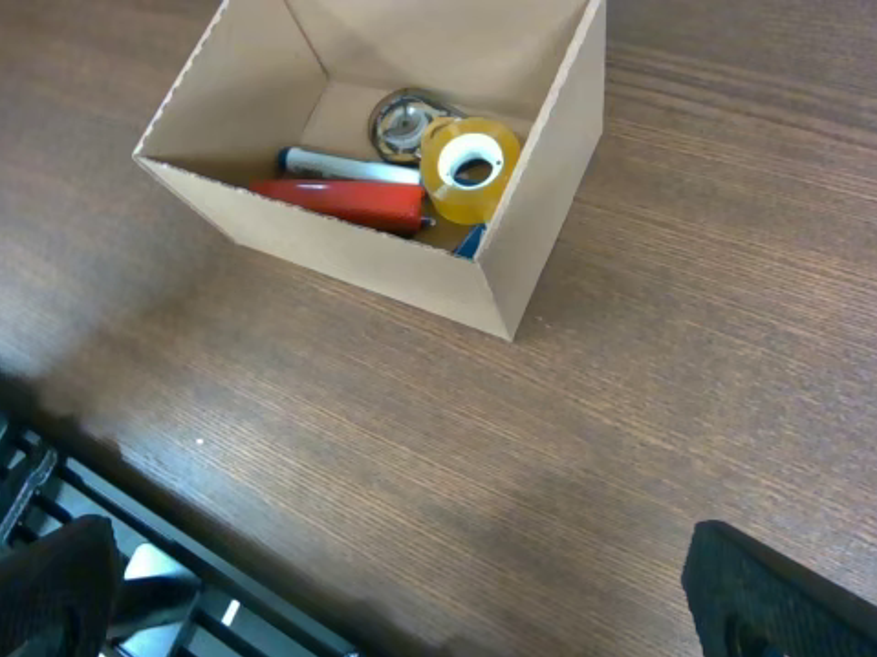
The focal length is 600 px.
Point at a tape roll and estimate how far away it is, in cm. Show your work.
Position in the image: (469, 143)
Endpoints: (470, 118), (470, 224)
Size in the image = 224 - 118 = 106 px
Actual size ≈ 5.8 cm
Depth = focal length · actual size / size in the image = 600 · 5.8 / 106 = 32.8 cm
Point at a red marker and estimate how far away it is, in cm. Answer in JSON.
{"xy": [370, 204], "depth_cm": 32.4}
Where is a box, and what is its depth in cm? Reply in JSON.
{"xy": [297, 61], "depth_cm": 36.8}
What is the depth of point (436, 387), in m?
0.32
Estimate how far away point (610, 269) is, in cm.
31.0
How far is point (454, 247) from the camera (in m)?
0.34
